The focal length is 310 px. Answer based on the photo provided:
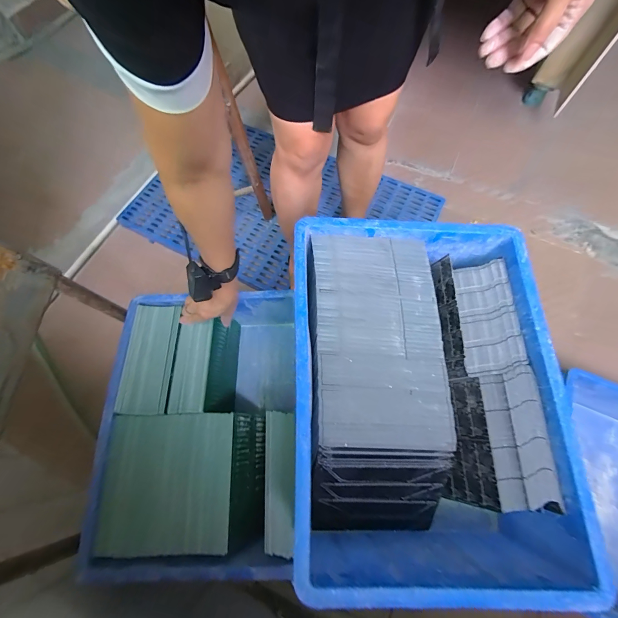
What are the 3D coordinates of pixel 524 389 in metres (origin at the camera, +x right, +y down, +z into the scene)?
(0.295, 0.110, 0.419)

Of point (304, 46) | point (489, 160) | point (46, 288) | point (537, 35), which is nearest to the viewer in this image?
point (537, 35)

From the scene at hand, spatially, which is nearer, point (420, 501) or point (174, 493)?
point (420, 501)

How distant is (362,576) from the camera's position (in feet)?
1.097

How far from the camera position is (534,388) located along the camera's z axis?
1.366 feet

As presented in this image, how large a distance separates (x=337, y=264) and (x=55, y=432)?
0.856 metres

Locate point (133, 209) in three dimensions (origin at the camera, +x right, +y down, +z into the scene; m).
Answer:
(-0.611, -0.344, 1.064)

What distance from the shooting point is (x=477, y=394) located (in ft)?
1.423

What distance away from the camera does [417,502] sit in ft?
1.460

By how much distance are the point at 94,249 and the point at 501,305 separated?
1164 mm

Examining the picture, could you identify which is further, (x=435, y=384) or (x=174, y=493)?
(x=174, y=493)

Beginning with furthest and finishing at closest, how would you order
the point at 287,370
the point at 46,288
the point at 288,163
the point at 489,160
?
the point at 489,160 > the point at 287,370 > the point at 288,163 > the point at 46,288

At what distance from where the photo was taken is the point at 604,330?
1.036 metres

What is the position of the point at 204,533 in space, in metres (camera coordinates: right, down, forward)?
(-0.166, 0.355, 0.485)

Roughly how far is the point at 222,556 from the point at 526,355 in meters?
0.539

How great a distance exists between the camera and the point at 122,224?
104.3 centimetres

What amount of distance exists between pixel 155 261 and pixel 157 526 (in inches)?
30.58

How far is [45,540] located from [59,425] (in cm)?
25.1

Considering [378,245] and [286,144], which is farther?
[286,144]

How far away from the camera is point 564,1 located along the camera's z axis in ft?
0.954

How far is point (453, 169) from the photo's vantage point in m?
1.200

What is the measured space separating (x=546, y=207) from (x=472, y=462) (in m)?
1.081

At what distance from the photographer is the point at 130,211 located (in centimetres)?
105.9
